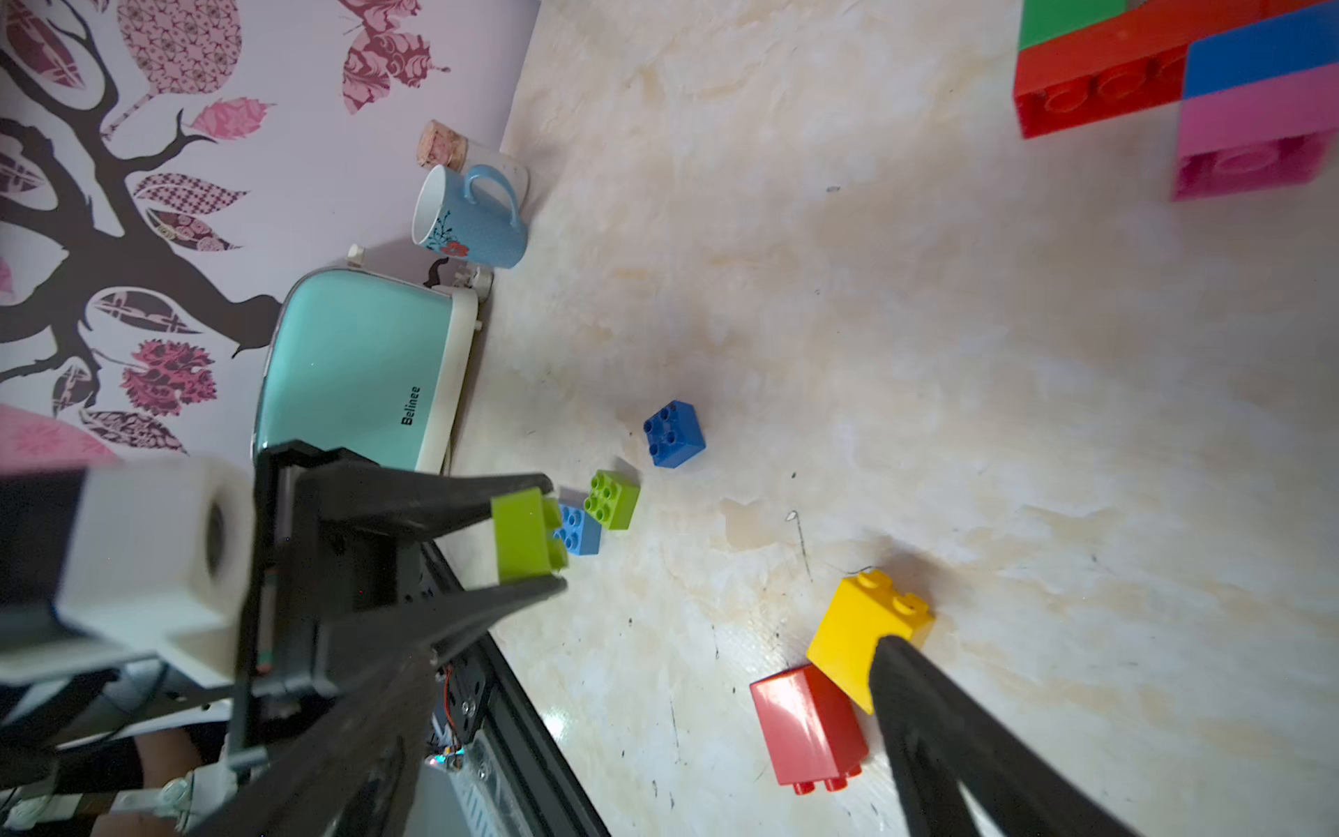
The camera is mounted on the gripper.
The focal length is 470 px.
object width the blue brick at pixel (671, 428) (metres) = 0.037
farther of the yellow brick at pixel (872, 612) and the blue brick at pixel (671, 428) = blue brick
